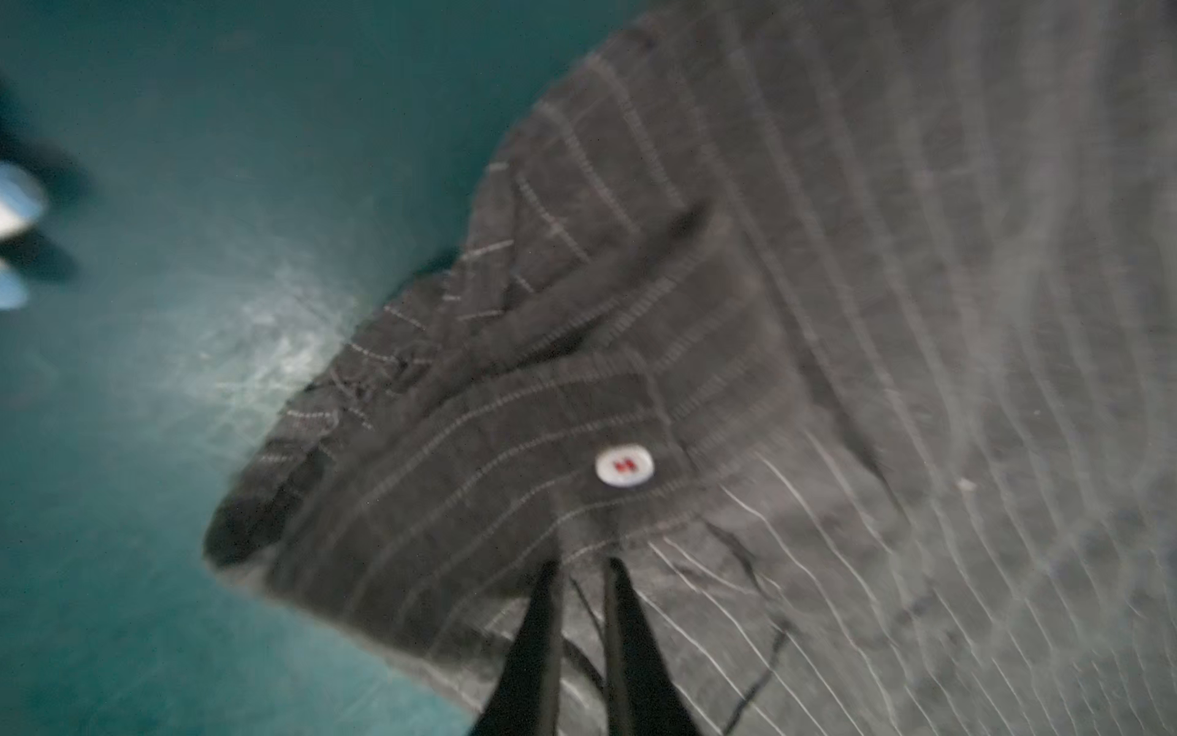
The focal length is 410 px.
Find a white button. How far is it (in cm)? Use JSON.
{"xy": [627, 461], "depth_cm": 9.9}
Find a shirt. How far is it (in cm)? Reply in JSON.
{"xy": [815, 267], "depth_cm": 9.8}
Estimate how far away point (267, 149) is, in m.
0.07
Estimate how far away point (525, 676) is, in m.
0.07
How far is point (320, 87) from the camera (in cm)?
7.1
